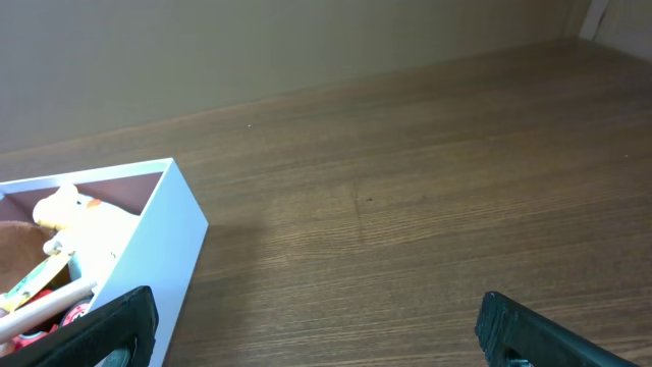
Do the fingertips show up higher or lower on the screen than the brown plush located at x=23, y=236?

Lower

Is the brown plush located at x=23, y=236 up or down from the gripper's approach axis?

Down

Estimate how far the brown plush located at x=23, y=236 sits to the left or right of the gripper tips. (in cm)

Left by 26.0 cm

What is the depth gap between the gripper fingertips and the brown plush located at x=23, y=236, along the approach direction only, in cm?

16.5 cm

